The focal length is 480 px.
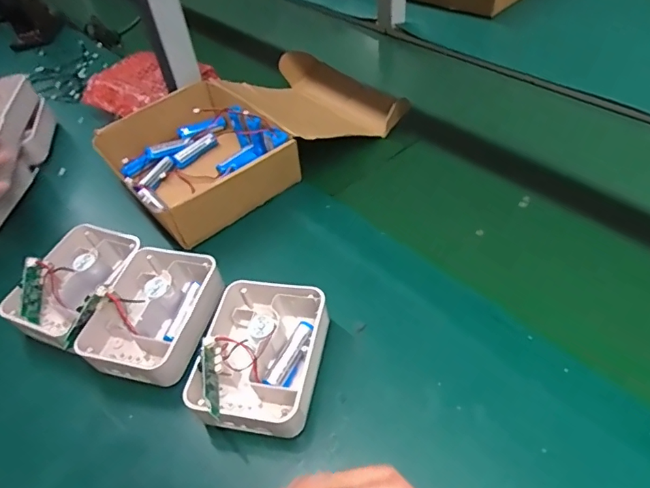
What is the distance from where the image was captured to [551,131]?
702mm

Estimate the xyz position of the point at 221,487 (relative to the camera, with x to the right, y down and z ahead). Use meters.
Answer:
(-0.086, 0.201, 0.400)

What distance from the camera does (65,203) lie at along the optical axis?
70.3cm

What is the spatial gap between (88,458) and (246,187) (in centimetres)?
30.8

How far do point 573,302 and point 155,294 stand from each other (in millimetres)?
411

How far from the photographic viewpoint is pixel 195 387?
0.400 meters

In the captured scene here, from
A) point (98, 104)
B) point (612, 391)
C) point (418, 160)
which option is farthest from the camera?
point (98, 104)

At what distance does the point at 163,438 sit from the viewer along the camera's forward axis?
0.426 metres

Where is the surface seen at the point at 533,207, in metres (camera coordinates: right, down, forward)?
(0.246, -0.043, 0.565)

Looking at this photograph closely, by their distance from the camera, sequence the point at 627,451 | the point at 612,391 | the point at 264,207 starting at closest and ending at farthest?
1. the point at 627,451
2. the point at 612,391
3. the point at 264,207

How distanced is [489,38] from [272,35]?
1.946 ft

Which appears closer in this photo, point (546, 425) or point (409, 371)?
point (546, 425)

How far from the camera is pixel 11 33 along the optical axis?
3.401 feet

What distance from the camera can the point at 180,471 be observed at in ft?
1.346

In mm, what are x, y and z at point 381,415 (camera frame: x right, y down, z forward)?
(48, 145, 407)

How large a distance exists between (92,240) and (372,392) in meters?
0.364

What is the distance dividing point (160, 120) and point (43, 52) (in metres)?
0.551

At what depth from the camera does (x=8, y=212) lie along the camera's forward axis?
2.075 ft

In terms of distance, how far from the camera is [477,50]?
0.921 meters

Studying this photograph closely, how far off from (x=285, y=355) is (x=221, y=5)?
110.1cm

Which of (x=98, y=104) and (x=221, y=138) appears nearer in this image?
(x=221, y=138)

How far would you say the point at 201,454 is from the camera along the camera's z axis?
1.365 feet

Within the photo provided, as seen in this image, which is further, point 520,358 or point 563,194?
point 563,194
